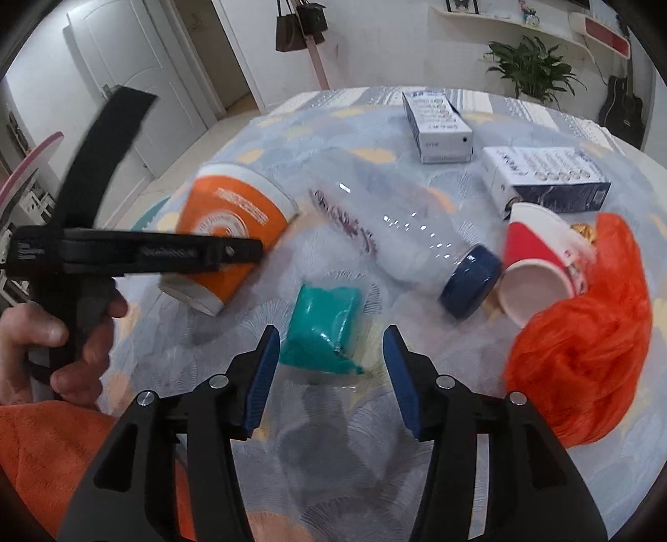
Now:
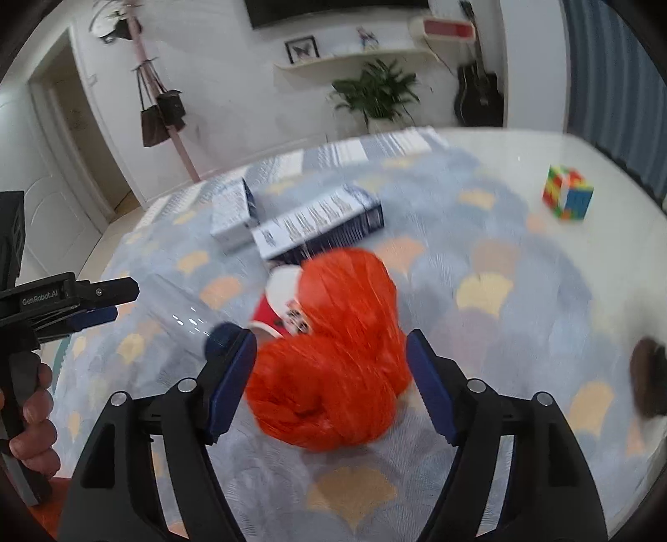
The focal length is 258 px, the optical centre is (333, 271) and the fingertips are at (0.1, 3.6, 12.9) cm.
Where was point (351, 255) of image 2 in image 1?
[627, 230]
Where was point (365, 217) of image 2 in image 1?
[595, 191]
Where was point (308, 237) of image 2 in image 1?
[555, 184]
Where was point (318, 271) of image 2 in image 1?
[615, 234]
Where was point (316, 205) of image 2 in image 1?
[551, 154]
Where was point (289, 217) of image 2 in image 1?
[526, 152]
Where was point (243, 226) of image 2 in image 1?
[461, 138]
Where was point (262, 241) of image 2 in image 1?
[502, 164]
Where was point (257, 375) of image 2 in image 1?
[575, 336]
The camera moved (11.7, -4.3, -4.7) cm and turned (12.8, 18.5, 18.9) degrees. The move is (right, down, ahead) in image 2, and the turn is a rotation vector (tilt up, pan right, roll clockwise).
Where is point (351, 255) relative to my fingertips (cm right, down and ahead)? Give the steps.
Match in image 1: (627, 230)
Lens distortion: too large to triangulate
Estimated depth ≈ 17.9 cm
Right of the camera = (x - centre x) × depth / focal length = (351 - 333) × 17.9 / 258 = 1.2 cm
Down from the camera = (y - centre y) × depth / focal length = (255 - 271) × 17.9 / 258 = -1.1 cm
From the fingertips = (right, down, depth) - fingertips = (1.2, -1.1, 17.9) - (0.1, 3.6, 12.9) = (1.1, -4.7, 5.0) cm
Between the fingers? no
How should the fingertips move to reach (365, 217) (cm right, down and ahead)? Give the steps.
Match in image 1: (595, 191)
Lens distortion: too large to triangulate
Estimated depth ≈ 25.5 cm
Right of the camera = (x - centre x) × depth / focal length = (365 - 333) × 25.5 / 258 = 3.2 cm
Down from the camera = (y - centre y) × depth / focal length = (217 - 271) × 25.5 / 258 = -5.3 cm
From the fingertips = (right, down, depth) - fingertips = (3.2, -5.3, 25.5) - (0.1, 3.6, 12.9) = (3.1, -8.9, 12.6) cm
Between the fingers? no
